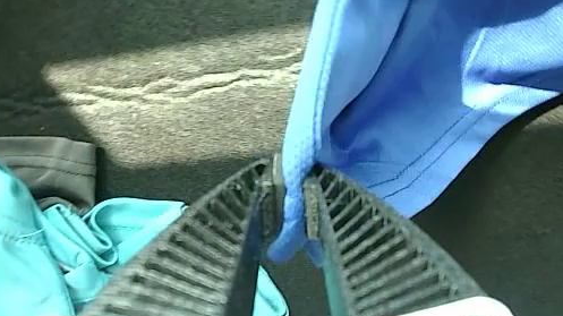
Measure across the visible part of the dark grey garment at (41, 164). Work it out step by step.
Real span ≈ 3.4 cm
Opposite edges: (35, 197), (48, 136)
Apparent span = √((48 - 35)² + (197 - 136)²) = 62 px
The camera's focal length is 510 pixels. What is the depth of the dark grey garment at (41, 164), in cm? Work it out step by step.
Depth = focal length · real span / apparent span = 510 · 3.4 / 62 = 28.0 cm
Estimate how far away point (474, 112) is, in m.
0.22
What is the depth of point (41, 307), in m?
0.26
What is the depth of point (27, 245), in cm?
26.5
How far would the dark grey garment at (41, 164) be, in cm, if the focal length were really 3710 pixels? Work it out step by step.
Depth = focal length · real span / apparent span = 3710 · 3.4 / 62 = 203.5 cm
